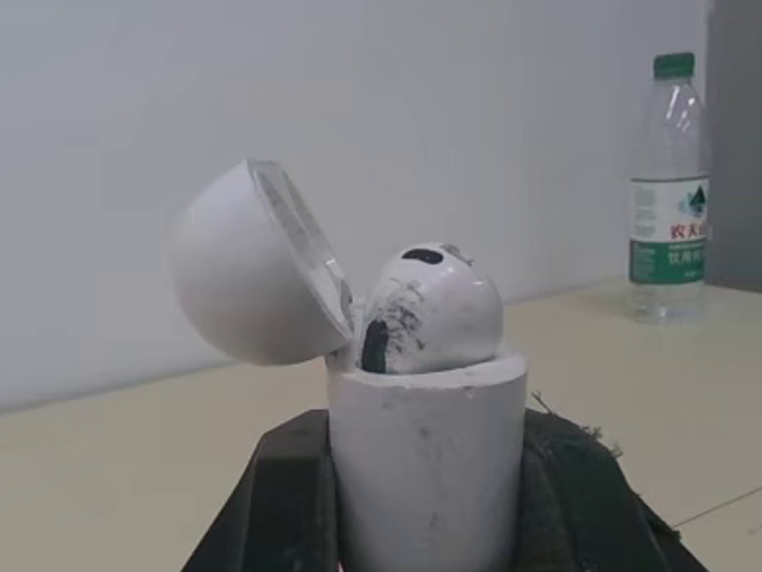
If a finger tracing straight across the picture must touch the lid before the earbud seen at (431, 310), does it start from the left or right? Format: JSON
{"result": "left"}
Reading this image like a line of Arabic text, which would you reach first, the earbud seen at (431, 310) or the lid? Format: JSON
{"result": "the earbud"}
